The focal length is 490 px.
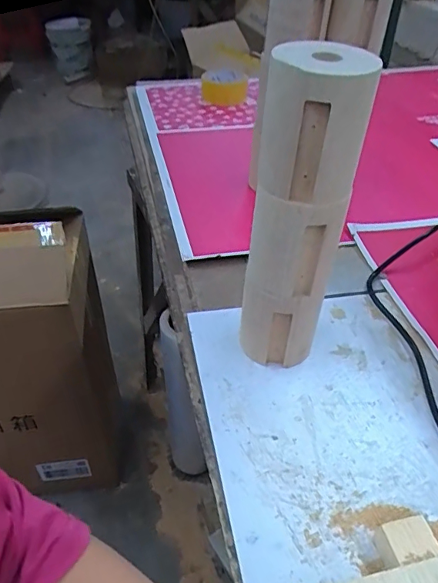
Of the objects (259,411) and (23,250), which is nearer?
(259,411)

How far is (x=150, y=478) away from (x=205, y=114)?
0.848 meters

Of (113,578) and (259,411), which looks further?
(259,411)

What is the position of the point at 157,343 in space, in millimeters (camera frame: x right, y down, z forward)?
(-148, 125, 1169)

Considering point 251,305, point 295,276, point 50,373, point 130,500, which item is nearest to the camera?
point 295,276

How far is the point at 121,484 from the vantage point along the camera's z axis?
1.123m

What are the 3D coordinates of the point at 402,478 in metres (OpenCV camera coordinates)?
(0.160, 0.163, 0.426)

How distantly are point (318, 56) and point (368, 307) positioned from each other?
32.0 cm

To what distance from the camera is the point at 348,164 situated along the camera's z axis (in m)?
0.382

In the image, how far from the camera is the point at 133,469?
45.60 inches

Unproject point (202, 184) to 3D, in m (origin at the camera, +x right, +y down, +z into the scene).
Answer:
(-0.032, -0.210, 0.948)

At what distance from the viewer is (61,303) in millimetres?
747

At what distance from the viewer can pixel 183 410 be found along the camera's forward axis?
118.2cm

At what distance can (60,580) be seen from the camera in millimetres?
250

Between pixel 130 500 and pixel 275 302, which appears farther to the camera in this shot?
pixel 130 500

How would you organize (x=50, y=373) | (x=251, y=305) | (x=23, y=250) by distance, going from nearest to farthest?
(x=251, y=305), (x=23, y=250), (x=50, y=373)

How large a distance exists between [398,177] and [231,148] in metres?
0.338

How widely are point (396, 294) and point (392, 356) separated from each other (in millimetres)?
110

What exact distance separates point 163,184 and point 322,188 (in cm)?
48.6

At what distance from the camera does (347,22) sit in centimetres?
64.7

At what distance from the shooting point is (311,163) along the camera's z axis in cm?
37.3

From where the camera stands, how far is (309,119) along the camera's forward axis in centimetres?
35.5

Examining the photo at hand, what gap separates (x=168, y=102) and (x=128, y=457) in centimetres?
86.0
